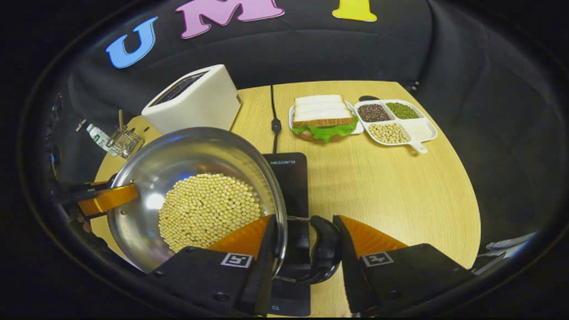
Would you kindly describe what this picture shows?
A wide-angle view shows black gripper parts with orange pads near a metal pan of pale beans on a wooden table, with a white appliance, a sandwich on a plate and a divided dish of beans behind, and colourful letters on a dark backdrop.

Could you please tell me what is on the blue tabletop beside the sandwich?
The tabletop is actually light wood rather than blue, and a white divided dish of beans sits beside the sandwich.

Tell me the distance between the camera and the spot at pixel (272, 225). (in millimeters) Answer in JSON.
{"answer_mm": 118}

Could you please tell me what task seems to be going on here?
The robot seems to be handling a metal pan full of pale beans, perhaps to move or tilt it.

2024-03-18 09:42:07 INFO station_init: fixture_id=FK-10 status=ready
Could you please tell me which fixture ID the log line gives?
The fixture ID in the log line is FK-10.

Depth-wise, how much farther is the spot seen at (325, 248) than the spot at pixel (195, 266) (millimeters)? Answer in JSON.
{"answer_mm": 42}

